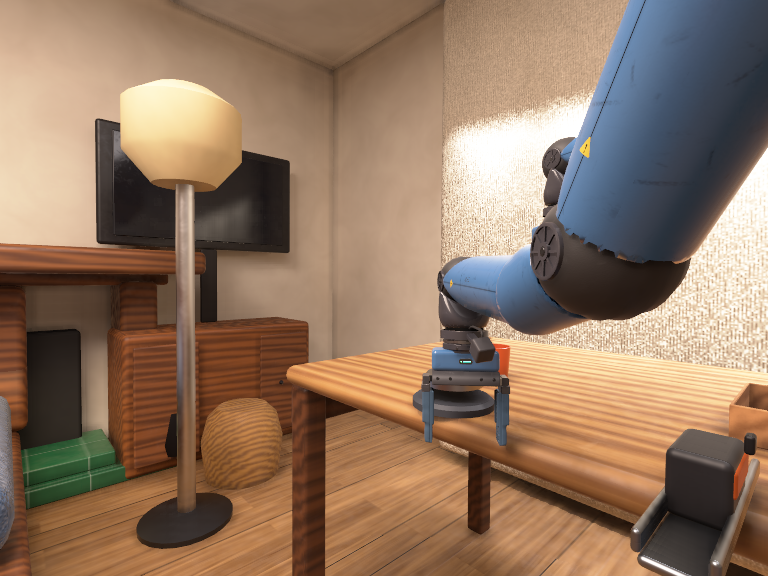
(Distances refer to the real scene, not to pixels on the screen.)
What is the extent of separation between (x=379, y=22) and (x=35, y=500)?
3.205m

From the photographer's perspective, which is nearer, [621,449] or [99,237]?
[621,449]

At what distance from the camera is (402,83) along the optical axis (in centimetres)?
276.4

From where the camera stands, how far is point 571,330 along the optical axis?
174.2 cm

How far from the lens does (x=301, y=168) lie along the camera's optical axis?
3160 mm

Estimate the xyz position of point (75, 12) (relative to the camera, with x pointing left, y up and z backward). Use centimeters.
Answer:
(165.9, 148.1, -219.6)

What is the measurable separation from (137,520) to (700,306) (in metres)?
2.318

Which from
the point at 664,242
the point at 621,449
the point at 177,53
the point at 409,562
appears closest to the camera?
the point at 664,242

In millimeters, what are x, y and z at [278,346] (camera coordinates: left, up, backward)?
(648, -359, -2508)

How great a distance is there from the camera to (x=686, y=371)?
1.047 m

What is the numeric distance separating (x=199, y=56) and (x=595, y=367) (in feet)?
9.483

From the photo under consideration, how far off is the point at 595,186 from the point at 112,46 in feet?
9.718

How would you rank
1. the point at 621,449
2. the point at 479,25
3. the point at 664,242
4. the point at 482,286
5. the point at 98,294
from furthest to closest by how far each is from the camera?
1. the point at 98,294
2. the point at 479,25
3. the point at 621,449
4. the point at 482,286
5. the point at 664,242

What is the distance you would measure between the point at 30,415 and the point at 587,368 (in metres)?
2.519

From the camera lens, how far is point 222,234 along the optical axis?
260.6cm

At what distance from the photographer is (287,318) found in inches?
111.98

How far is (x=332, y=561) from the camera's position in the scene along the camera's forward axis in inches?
57.34

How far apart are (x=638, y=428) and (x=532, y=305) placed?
470mm

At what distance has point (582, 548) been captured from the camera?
60.50 inches

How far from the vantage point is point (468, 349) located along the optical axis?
0.574 meters

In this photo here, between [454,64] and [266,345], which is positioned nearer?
[454,64]

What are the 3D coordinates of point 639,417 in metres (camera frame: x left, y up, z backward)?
(-0.437, -0.221, -0.698)

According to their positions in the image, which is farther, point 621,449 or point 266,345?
point 266,345
